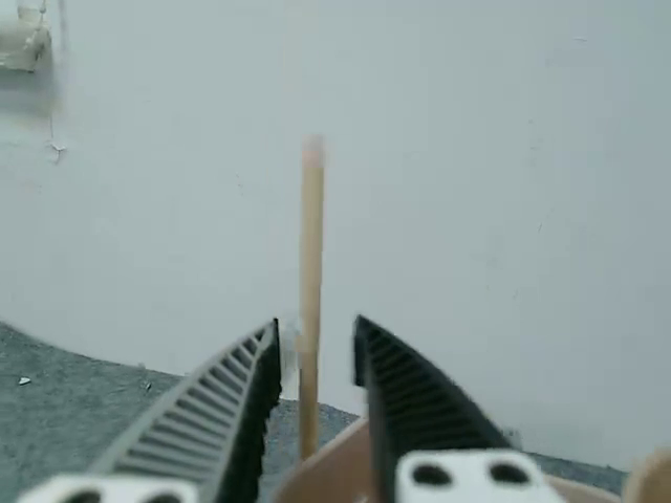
- Estimate depth: point (528, 39).
- 10.9 in
- Is point (478, 210) more in the foreground than point (527, 56)?
- no
- How far does point (326, 344) lie from the point of view of this shot?
- 15.2 in
- How far is point (27, 153) away from point (387, 135)?
- 10.7 in
- I need to know: is point (214, 237) nearer the camera than point (387, 135) is?
- no
- Straight-line distance, point (214, 237) to point (527, 56)?
- 9.7 in
